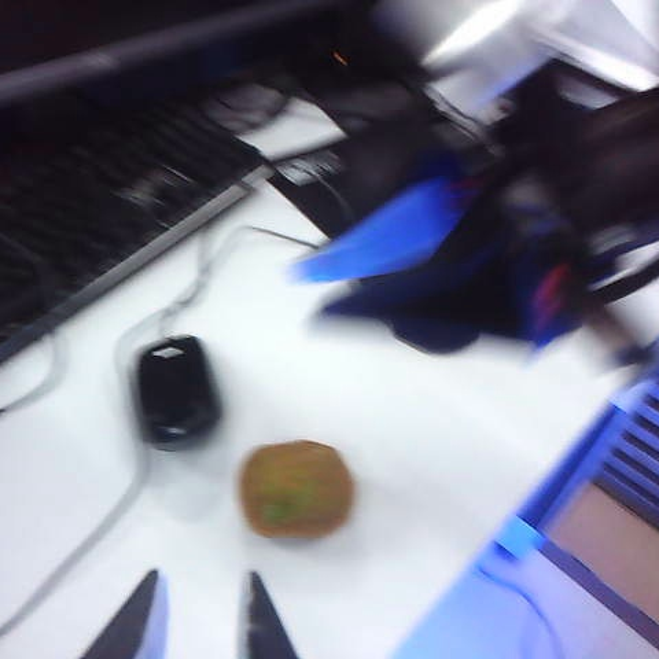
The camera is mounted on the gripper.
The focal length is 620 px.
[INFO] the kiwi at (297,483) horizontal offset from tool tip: Right by 2.5 cm
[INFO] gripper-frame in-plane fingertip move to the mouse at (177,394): Left by 4.8 cm; down by 14.7 cm
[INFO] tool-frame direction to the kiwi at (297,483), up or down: Down
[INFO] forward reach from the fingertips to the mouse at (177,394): 26.0 cm
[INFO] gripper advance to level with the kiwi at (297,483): 19.5 cm
